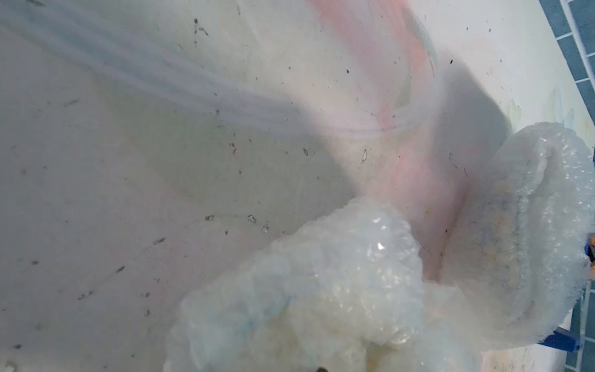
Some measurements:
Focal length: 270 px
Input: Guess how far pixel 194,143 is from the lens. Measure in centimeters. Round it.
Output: 13 centimeters.
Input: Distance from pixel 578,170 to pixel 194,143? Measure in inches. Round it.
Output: 10 inches.
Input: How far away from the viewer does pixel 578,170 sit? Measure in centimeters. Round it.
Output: 17 centimeters.
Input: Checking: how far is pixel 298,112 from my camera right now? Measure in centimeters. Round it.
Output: 15 centimeters.
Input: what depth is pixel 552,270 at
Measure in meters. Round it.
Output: 0.17 meters.
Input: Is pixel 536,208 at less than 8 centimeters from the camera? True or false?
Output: False.
